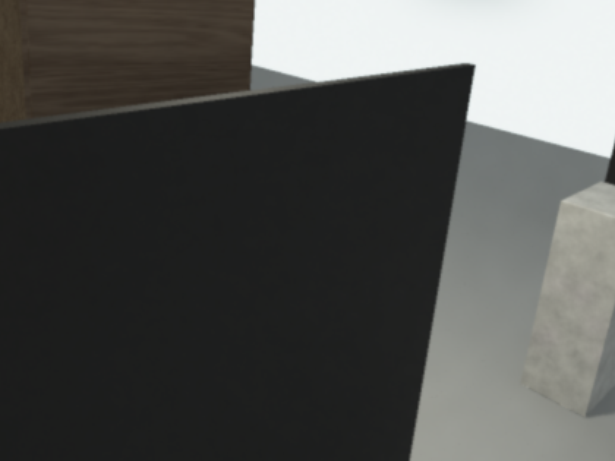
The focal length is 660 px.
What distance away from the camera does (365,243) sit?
111.2 centimetres

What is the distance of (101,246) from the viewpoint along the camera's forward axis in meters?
0.725

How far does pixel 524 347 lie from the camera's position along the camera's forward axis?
7.972 ft

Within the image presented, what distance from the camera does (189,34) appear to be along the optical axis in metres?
1.003

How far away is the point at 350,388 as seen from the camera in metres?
1.238

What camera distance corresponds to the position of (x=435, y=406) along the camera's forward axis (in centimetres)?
208.4
